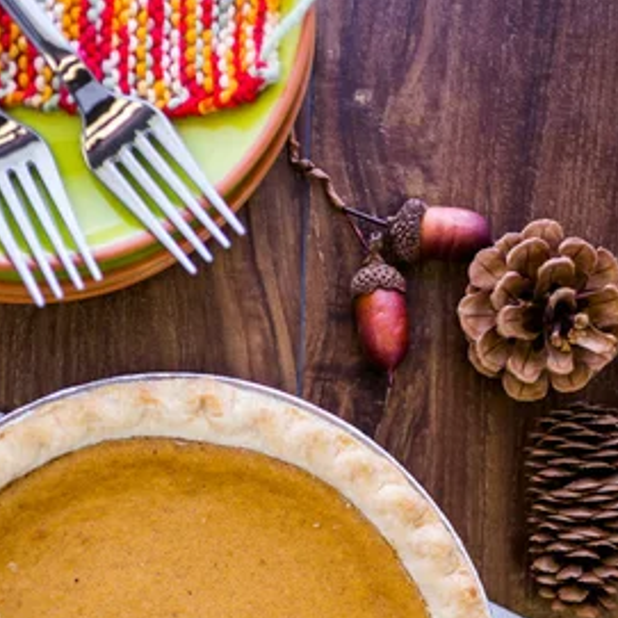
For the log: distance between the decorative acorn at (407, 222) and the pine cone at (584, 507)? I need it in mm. 122 mm
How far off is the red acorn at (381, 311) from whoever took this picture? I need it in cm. 60.0 cm
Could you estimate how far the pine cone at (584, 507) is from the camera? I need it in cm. 59.3 cm
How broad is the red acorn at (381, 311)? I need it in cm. 1.9 cm
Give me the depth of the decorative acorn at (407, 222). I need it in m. 0.599 m
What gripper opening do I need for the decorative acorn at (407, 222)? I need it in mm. 23 mm
